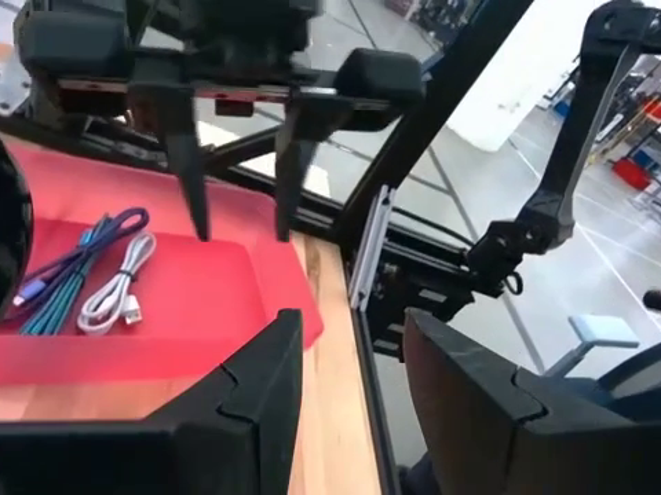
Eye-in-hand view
- Compared with the bin @ (215, 297), is the spot at pixel (448, 466) farther from the camera?
- No.
- What's the depth to the spot at pixel (460, 277), in m? Roughly is fine. Tell me briefly.
- That's 0.65 m.
- How far apart are the bin @ (215, 297) and the spot at pixel (380, 459) in real space, point to point, in m? Roughly is fine. Tell me briefly.
- Close to 0.21 m.
- Compare the depth of the spot at pixel (278, 255) and the spot at pixel (453, 136); which is closer to the camera? Tell me briefly.
- It's the spot at pixel (278, 255).
- Which of the spot at pixel (423, 373) and the spot at pixel (606, 22) is at the greater distance from the camera? Tell me briefly.
- It would be the spot at pixel (606, 22).
- From the camera's point of view, is the spot at pixel (380, 459) more than 0.2 m away?
- Yes.
- Measure the straight-line distance from the spot at pixel (453, 136) to the spot at pixel (423, 373). In m, please. Roughly is fine. Tell me briefly.
- Around 4.20 m.
